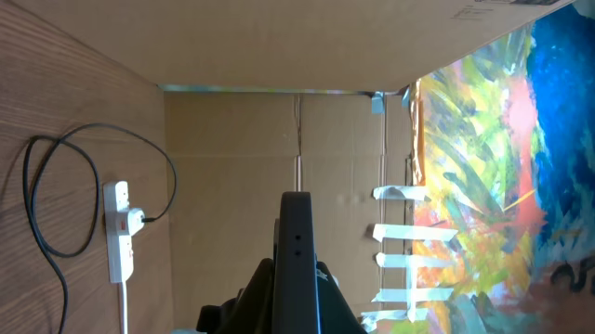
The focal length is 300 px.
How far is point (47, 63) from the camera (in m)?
0.440
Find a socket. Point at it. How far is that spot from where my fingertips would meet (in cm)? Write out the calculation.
Where the fingertips would meet: at (295, 274), depth ~ 9.5 cm
Socket: at (117, 243), depth ~ 60.0 cm
Ahead = object depth - fingertip depth = 60.0 - 9.5 = 50.5 cm
Right of the fingertips ~ -36.1 cm
Down from the fingertips ~ 11.8 cm
Distance = sqrt(ahead**2 + right**2 + down**2) = sqrt(50.5**2 + (-36.1)**2 + 11.8**2) = 63.2 cm
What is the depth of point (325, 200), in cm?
104.9
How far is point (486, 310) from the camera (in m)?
1.163
